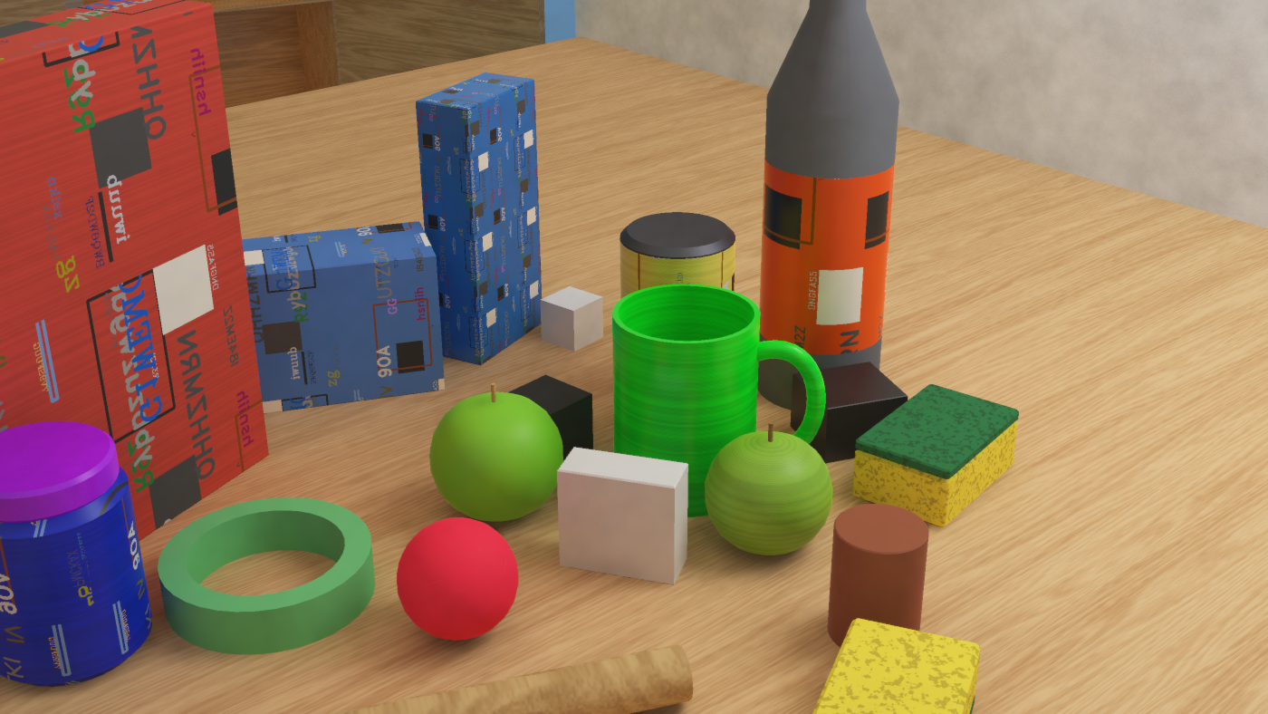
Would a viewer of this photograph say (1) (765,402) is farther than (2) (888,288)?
No

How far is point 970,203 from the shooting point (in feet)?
4.091

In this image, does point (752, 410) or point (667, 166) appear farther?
point (667, 166)

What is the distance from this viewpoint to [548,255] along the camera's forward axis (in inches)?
45.09

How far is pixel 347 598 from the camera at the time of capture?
707 mm

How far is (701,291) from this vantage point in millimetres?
822

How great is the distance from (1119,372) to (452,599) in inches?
19.54

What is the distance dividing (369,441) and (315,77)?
1.678 m

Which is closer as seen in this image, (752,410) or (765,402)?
(752,410)

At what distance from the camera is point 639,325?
0.822 m

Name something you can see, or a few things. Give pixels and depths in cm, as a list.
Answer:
- box [344, 315]: 89.7 cm

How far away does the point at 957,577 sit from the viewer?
0.746 meters

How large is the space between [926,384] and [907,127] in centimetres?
56.4

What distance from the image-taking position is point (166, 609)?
710 millimetres

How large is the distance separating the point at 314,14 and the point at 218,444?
167.4cm

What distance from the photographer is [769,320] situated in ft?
2.953

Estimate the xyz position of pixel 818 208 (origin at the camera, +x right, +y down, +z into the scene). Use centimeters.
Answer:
(10.5, -8.5, 85.0)

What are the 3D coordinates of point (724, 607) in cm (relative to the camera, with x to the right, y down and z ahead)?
(4.4, 12.2, 72.4)
